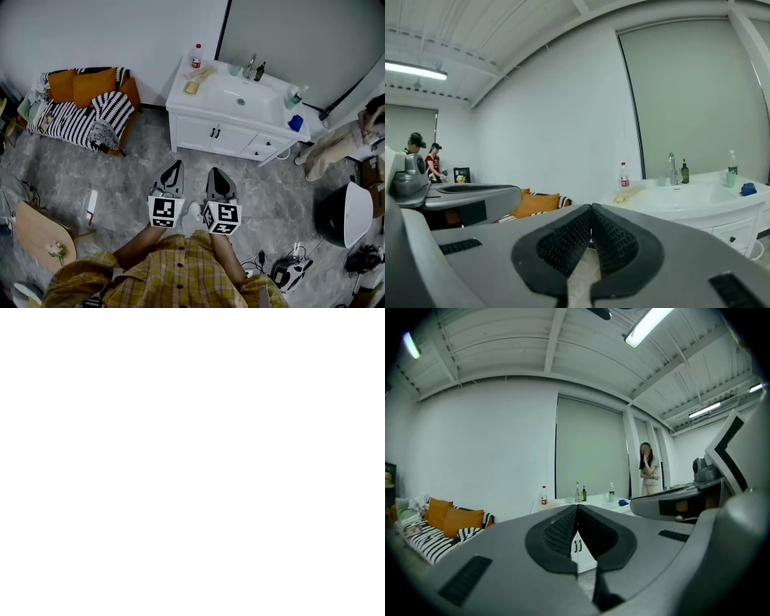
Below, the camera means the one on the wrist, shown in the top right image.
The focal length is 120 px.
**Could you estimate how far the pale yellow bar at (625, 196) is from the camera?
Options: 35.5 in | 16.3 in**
35.5 in

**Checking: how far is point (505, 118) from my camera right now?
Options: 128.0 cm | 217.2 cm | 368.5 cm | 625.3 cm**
217.2 cm

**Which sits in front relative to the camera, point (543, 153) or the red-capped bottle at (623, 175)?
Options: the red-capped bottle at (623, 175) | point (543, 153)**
the red-capped bottle at (623, 175)

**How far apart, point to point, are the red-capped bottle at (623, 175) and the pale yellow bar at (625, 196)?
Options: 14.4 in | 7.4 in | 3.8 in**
7.4 in

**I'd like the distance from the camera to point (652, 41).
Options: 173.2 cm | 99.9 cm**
99.9 cm

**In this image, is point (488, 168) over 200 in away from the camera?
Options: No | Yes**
No

